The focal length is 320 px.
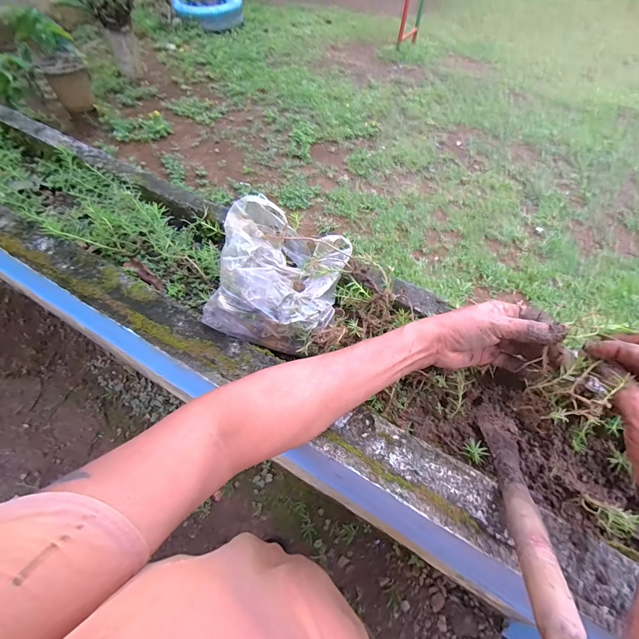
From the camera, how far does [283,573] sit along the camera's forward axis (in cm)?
33.4

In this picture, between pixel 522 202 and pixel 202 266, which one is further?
pixel 522 202

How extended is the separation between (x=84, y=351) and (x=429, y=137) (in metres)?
2.26

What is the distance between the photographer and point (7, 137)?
2.161ft

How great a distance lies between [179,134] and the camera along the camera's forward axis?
193.3 centimetres

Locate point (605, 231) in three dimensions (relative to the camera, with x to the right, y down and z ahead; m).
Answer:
(1.370, -0.420, 1.535)

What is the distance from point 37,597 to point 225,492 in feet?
3.95

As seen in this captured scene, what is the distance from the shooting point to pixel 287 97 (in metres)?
2.26

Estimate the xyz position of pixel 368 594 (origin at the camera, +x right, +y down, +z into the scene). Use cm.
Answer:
(16.3, 91.0, 105.8)

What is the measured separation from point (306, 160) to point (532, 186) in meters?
1.24

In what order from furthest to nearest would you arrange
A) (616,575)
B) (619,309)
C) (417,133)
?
(417,133)
(619,309)
(616,575)

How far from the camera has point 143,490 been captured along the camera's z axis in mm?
209

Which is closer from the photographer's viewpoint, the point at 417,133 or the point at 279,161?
the point at 279,161

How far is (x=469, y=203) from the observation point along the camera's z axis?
1657 mm

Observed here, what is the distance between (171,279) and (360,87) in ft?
8.52

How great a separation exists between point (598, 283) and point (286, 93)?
2.24 m

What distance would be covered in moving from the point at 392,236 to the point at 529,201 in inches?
32.07

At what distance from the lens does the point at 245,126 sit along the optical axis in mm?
2035

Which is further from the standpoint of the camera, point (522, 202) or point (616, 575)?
point (522, 202)

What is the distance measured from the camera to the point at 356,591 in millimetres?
1060

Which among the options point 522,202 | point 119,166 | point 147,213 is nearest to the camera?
point 147,213

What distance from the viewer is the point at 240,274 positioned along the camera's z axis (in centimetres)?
36.7

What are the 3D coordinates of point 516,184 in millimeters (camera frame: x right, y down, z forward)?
(1076, -740, 1750)
